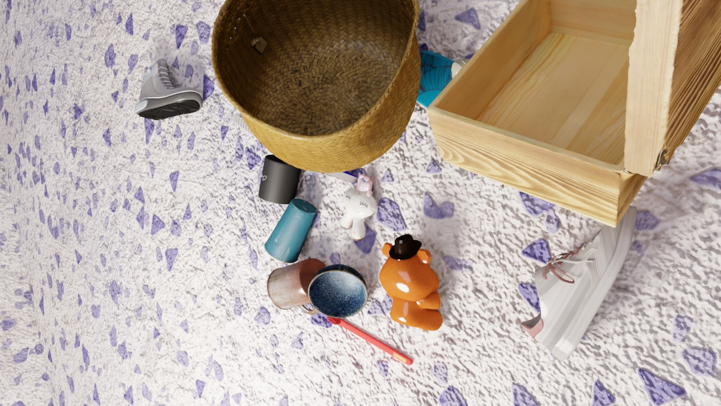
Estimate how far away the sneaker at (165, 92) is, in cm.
136.8
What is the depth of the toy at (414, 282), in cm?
87.9
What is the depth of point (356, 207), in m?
0.96
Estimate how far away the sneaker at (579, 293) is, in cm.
69.9
